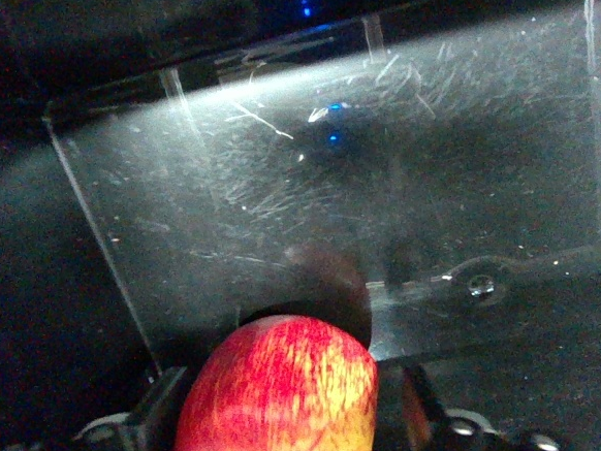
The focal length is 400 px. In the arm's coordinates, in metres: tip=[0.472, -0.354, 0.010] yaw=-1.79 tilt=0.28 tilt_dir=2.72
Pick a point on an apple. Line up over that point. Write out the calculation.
Apple: pixel (283, 404)
Spot straight below the gripper: (301, 354)
Error right in the picture ~ 0.001 m
Error up in the picture ~ 0.023 m (measured parallel to the ground, though from here the point appears below the landing spot)
Picture right, in the arm's axes = (cos(yaw), sin(yaw)) = (cos(-1.79), sin(-1.79)) = (-0.217, -0.976)
Picture up, in the arm's axes = (-sin(yaw), cos(yaw)) = (0.976, -0.217)
Move = error right * picture right + error up * picture up = 0.001 * (-0.217, -0.976) + 0.023 * (0.976, -0.217) = (0.022, -0.006) m
Goal = tip + move = (0.472, -0.354) + (0.022, -0.006) = (0.494, -0.360) m
Distance to move = sqrt(0.022**2 + (-0.006)**2) = 0.023 m
Lined up already (within 0.02 m)? 0.023 >= 0.02, so no
